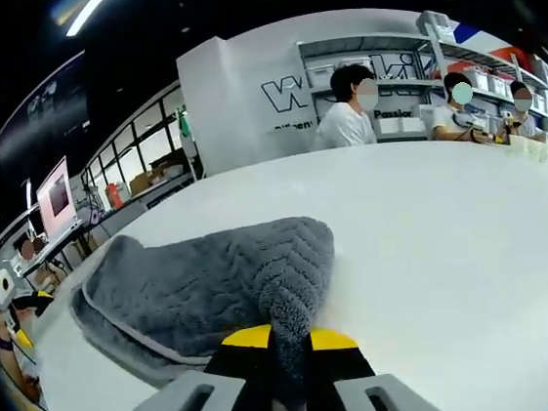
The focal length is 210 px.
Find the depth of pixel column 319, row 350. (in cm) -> 7.0 cm from the camera.
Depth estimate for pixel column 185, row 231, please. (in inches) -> The depth is 16.3 in.
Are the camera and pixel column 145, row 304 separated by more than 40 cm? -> no
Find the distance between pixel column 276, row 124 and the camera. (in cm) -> Looks like 251.3 cm.
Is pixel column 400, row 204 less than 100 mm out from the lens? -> no
